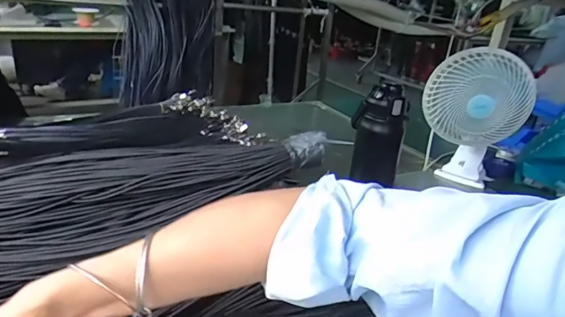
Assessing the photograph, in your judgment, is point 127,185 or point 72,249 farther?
point 127,185

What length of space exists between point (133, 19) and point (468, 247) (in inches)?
91.41

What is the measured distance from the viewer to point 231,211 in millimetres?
351

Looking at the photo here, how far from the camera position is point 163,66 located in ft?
7.67

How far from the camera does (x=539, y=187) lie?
1.07m

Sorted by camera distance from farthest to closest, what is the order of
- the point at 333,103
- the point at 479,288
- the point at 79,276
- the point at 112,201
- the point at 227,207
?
the point at 333,103 > the point at 112,201 > the point at 227,207 > the point at 79,276 > the point at 479,288

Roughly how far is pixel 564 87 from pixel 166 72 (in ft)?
6.05

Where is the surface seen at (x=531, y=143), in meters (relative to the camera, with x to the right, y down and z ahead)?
(0.609, -0.036, 1.070)

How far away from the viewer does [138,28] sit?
7.483ft

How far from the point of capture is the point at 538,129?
1254 mm

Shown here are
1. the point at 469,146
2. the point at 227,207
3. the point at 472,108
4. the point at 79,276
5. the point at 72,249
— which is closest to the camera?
the point at 79,276

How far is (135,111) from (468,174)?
2.935 feet

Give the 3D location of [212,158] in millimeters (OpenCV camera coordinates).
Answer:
(-101, 1, 633)

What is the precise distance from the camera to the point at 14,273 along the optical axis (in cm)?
46.8

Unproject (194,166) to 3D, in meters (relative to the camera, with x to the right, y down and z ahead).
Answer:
(-0.124, 0.012, 0.617)

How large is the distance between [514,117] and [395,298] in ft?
2.56

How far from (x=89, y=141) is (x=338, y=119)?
0.92 m

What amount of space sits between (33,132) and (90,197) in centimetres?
43.0

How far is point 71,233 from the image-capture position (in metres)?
0.52

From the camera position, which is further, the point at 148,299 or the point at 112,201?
the point at 112,201

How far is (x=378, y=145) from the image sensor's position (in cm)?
89.4

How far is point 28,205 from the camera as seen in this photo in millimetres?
524
